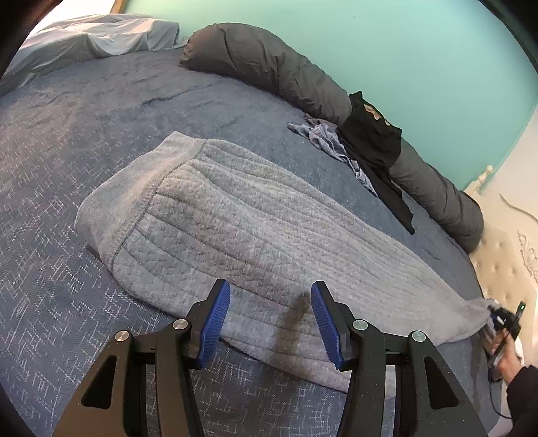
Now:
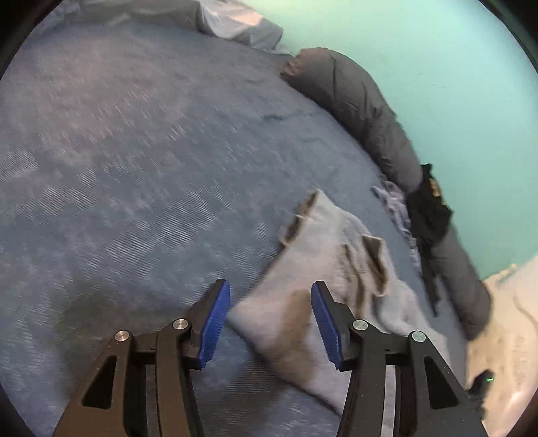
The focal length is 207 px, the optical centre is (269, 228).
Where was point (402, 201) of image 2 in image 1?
[329, 129]
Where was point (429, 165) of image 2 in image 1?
[360, 93]
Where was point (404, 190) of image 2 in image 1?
[334, 122]
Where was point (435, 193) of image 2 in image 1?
[375, 117]
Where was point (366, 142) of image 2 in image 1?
[279, 91]
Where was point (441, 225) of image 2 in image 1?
[391, 145]
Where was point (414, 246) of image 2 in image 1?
[358, 168]
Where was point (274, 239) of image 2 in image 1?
hidden
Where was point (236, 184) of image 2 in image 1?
[104, 158]
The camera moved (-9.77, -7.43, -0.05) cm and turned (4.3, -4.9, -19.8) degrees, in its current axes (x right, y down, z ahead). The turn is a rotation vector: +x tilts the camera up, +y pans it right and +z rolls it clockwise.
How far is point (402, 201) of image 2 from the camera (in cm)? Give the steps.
Match in image 1: (329, 129)
Lens distortion: too large to triangulate
Depth by eye ≈ 52.8 cm
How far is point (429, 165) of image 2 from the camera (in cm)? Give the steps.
Match in image 1: (360, 93)
Lens distortion: too large to triangulate
Depth by eye ≈ 68.4 cm
